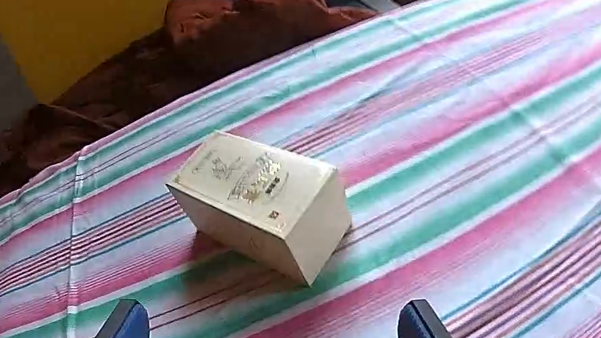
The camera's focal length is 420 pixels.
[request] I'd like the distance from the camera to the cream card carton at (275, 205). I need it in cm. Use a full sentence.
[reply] Looking through the camera, the cream card carton at (275, 205) is about 21.4 cm away.
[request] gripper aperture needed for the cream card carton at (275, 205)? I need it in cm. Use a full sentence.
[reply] The width of the cream card carton at (275, 205) is 6.7 cm.
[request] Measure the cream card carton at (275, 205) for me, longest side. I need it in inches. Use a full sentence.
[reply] Lengthwise, the cream card carton at (275, 205) comes in at around 4.1 in.
